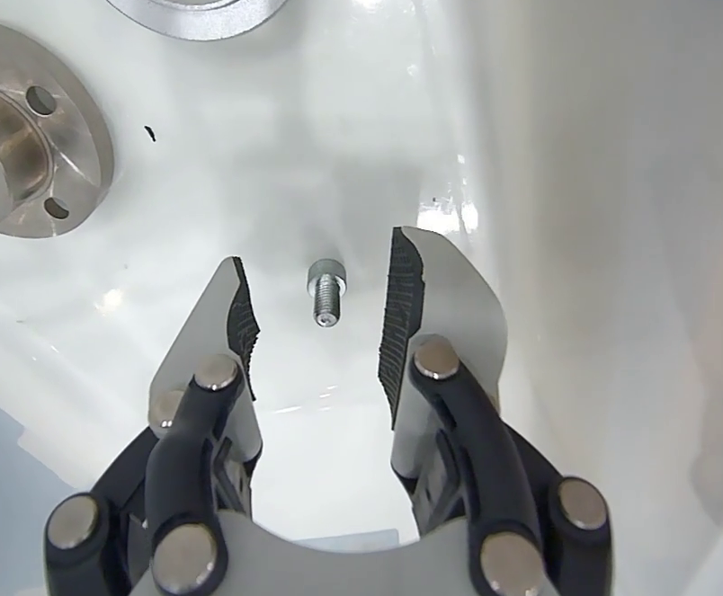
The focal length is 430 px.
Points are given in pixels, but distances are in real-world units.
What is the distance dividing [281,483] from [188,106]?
20.6cm

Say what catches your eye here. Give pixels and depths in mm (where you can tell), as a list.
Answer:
- aluminium ring (195, 13)
- small bolt (323, 294): 136 mm

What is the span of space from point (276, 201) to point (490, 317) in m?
0.069

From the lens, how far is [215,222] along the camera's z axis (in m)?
0.129

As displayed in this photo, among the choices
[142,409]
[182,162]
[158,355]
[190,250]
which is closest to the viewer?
[182,162]

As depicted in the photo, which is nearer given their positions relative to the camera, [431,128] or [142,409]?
[431,128]

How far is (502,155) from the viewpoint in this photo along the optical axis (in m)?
0.114

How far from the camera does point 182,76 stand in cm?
10.0

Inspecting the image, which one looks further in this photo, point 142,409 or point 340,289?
point 142,409

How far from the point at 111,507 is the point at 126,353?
0.114 meters

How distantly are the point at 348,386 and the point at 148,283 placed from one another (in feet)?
0.288

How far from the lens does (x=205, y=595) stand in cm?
5.6

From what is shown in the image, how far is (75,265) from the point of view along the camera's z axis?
0.139 meters

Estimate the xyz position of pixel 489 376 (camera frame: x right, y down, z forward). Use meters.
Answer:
(0.026, 0.016, 0.091)

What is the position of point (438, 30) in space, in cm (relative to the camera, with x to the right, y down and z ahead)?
(1.7, -6.1, 9.4)

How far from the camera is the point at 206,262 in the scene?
139mm

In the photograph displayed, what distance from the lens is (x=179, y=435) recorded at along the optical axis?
0.247 feet

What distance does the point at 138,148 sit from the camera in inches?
4.44
